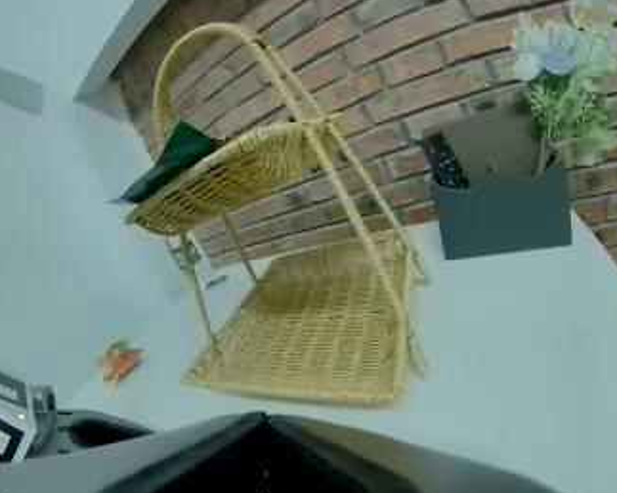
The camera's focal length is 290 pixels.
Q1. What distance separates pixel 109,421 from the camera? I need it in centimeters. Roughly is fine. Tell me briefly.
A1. That's 22 cm.

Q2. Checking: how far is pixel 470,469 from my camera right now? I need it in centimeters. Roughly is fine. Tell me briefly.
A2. About 6 cm from the camera.

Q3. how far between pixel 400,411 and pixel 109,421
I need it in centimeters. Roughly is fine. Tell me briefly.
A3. About 28 cm, straight-line.

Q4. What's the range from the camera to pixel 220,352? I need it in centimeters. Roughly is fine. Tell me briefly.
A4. About 31 cm from the camera.

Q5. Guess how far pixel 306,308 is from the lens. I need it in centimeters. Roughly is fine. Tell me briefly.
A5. 37 cm from the camera.

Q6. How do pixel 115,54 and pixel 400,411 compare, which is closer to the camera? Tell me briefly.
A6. Pixel 400,411 is nearer.

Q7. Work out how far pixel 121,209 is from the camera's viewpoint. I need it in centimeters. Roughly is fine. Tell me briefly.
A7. I'd say 77 cm.

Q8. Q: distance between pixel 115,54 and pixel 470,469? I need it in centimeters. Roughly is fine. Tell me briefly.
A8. Just about 97 cm.

